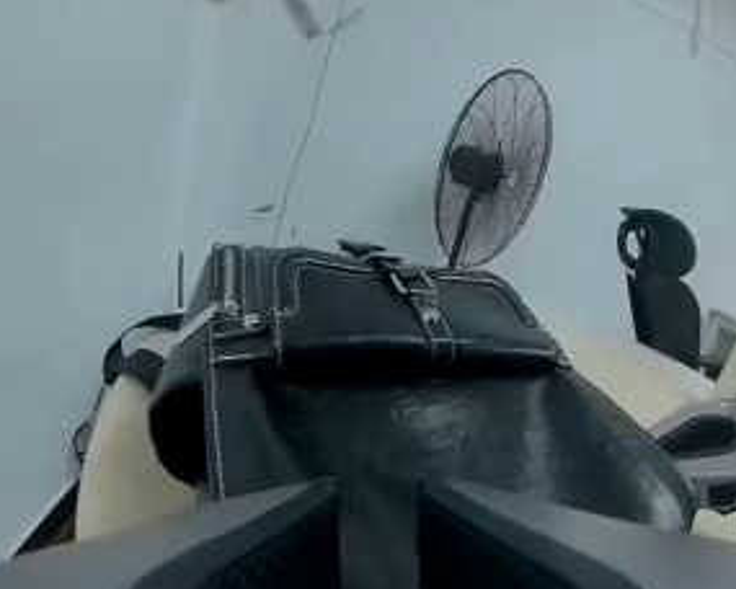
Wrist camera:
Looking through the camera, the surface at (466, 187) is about 1.44m away.
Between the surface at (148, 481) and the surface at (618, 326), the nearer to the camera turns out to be the surface at (148, 481).
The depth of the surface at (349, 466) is 0.16m.
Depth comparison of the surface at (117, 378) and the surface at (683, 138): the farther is the surface at (683, 138).
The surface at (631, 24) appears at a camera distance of 1.36m.
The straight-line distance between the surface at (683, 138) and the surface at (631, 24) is 0.59m.
